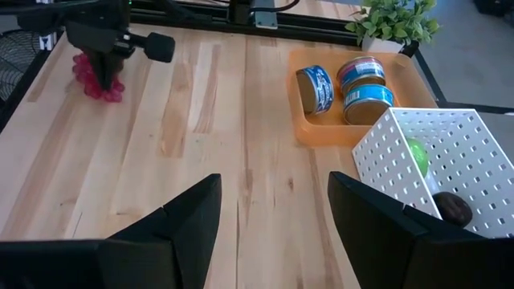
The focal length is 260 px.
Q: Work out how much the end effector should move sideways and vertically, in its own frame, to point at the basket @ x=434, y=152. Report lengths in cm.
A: Right by 29.5 cm, then down by 11.7 cm
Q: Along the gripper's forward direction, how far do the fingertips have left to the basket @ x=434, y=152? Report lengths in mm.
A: 314 mm
